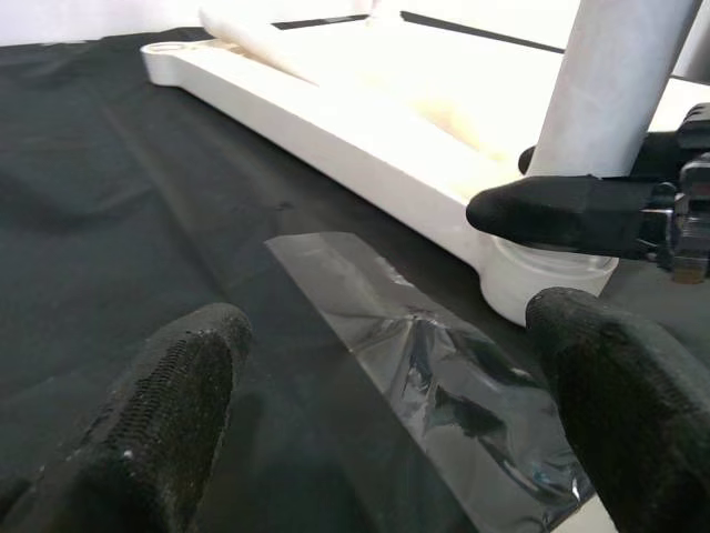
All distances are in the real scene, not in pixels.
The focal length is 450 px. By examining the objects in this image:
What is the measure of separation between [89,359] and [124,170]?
159mm

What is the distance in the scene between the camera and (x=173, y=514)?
65 mm

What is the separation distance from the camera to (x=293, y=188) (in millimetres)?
302

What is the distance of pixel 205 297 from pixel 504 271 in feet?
0.454

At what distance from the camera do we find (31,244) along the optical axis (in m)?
0.235

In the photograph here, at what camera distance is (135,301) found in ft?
0.690

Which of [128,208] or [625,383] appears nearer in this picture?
[625,383]

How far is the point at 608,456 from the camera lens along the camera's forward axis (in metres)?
0.071

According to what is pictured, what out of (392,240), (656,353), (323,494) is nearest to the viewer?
(656,353)

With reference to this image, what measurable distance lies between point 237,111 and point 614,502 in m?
0.367

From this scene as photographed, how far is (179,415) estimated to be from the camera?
68 millimetres

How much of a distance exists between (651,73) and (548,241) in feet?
0.205

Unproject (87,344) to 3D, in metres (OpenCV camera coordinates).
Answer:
(-0.114, 0.034, 0.190)

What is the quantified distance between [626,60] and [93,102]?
41.2cm

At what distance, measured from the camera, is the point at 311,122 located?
0.301 m

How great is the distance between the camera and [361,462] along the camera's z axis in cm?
15.5

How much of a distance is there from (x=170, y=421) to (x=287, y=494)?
0.093m

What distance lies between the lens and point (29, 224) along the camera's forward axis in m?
0.248

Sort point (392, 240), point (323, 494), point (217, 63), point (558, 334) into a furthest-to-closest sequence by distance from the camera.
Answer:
point (217, 63), point (392, 240), point (323, 494), point (558, 334)

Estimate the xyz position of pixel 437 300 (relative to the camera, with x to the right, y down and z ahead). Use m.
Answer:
(0.039, 0.017, 0.224)

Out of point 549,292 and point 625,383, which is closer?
point 625,383

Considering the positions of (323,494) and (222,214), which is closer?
(323,494)

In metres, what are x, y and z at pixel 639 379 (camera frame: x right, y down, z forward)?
(0.041, 0.017, 0.066)
